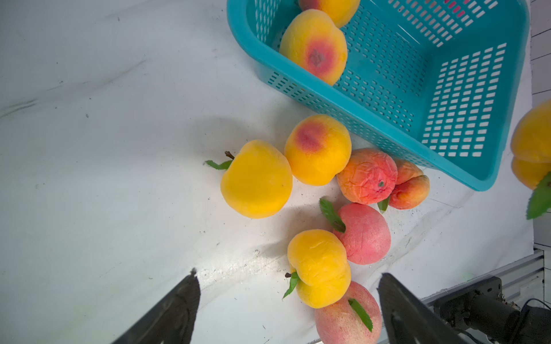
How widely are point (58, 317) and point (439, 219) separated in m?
0.54

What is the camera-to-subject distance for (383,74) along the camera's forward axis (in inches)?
11.99

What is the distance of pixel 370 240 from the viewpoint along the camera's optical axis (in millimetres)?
224

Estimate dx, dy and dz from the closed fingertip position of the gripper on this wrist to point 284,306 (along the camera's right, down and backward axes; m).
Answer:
(0.003, 0.122, -0.168)

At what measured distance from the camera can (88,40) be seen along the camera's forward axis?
0.623 feet

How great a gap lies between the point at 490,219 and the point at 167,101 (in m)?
0.63

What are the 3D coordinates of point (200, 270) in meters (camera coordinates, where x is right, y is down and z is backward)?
(-0.097, 0.109, -0.228)

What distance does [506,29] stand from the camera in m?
0.27

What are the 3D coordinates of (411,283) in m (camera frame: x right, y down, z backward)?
(0.228, 0.186, -0.342)

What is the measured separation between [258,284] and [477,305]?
422 millimetres

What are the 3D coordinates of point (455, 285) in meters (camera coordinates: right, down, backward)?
(0.344, 0.212, -0.382)

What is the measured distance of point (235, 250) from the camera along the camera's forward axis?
241mm

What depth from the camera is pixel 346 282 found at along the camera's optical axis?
21.2cm

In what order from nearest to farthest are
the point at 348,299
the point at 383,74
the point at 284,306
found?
the point at 348,299
the point at 284,306
the point at 383,74

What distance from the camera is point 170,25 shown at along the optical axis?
213 mm

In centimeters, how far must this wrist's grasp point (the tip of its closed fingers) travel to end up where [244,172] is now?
9.6

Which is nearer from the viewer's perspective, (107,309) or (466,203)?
(107,309)

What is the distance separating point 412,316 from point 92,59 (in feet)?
1.00

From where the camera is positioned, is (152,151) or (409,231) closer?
(152,151)

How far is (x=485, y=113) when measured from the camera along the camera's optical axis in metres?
0.26

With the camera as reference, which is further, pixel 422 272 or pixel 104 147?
pixel 422 272

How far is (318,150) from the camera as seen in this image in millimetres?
198

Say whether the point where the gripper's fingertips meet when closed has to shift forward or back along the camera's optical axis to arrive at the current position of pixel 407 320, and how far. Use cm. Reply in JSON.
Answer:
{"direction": "back", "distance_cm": 2.6}

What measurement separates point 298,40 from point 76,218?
27.4 centimetres

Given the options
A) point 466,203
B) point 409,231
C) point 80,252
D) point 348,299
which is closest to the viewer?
point 80,252

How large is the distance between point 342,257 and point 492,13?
382 millimetres

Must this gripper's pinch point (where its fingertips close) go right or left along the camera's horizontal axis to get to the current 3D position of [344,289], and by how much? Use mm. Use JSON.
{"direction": "right", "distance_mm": 67}
